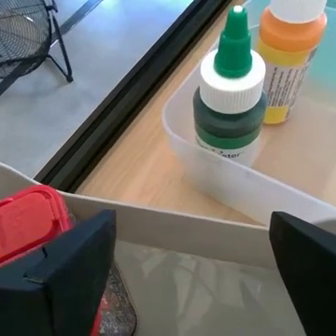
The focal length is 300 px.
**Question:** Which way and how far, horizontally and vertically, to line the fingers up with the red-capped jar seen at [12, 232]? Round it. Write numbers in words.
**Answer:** left by seven centimetres / down by zero centimetres

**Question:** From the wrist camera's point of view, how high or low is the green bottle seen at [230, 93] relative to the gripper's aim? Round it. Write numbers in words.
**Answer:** up by four centimetres

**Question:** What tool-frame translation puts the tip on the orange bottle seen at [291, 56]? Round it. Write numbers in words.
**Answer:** right by six centimetres / up by six centimetres / forward by eight centimetres

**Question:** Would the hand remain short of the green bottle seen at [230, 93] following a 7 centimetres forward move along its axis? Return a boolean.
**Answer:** false

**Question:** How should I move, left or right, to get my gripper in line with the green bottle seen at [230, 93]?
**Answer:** right

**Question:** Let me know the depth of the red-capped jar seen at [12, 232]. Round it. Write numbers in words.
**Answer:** eleven centimetres

